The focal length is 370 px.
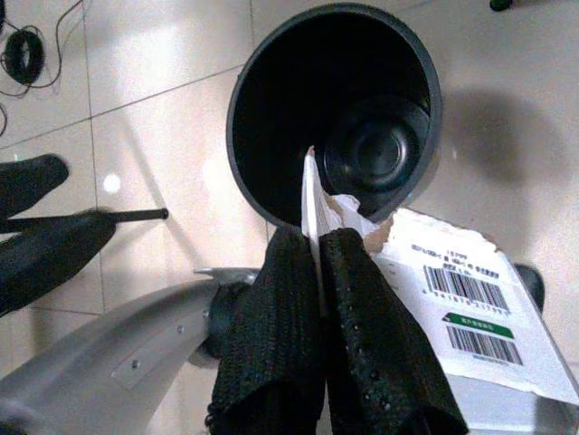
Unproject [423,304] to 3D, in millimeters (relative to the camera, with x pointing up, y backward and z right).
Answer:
(-32, -128, 47)

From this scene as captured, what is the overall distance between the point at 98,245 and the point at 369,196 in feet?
1.708

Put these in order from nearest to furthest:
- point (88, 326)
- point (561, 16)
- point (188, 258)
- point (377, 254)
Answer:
point (377, 254), point (88, 326), point (561, 16), point (188, 258)

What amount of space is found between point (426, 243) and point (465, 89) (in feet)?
1.732

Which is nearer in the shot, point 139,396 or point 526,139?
point 139,396

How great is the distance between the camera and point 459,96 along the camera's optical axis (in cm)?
58.6

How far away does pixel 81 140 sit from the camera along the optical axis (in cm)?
103.8

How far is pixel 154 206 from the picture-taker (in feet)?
2.959

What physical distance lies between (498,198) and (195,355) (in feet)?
1.627

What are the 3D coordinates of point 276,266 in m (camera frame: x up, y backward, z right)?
(-0.011, -0.075, -0.003)

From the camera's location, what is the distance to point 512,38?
54.6cm

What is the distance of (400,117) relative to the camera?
60.6cm

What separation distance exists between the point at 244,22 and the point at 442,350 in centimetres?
79.9

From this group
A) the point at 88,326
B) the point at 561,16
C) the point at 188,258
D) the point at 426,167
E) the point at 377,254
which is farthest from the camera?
the point at 188,258

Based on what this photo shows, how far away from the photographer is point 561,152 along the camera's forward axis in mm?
528

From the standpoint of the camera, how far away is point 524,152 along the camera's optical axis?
21.62 inches

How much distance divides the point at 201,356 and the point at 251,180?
21.3cm

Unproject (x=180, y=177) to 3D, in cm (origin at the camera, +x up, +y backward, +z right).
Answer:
(8.7, -85.7, -25.6)

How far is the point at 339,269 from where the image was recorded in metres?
0.075

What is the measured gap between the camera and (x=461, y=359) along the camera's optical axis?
4.51 inches

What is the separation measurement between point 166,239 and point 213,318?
0.583 m

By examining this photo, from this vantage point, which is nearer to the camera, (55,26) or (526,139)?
(526,139)
